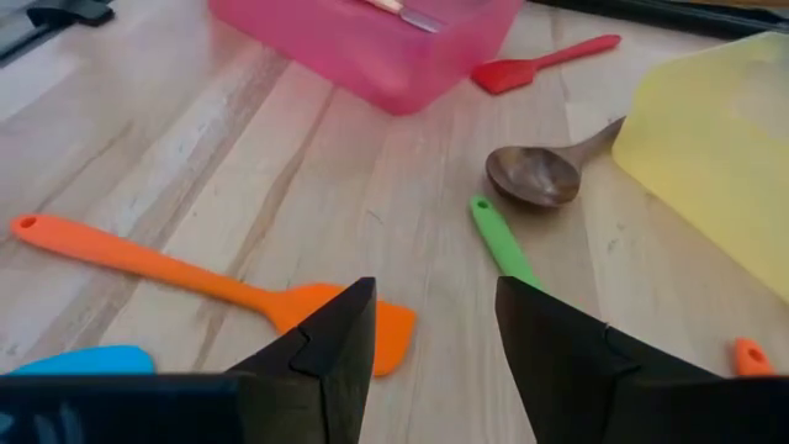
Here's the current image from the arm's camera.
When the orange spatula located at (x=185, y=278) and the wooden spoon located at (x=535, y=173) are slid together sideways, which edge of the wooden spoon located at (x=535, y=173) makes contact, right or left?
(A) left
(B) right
A

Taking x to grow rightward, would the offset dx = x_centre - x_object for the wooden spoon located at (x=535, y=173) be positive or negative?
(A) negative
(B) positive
A

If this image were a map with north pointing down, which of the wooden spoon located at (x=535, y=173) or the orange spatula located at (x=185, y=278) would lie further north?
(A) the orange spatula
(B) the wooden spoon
A

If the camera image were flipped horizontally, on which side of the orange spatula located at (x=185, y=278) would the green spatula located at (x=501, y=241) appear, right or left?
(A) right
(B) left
B

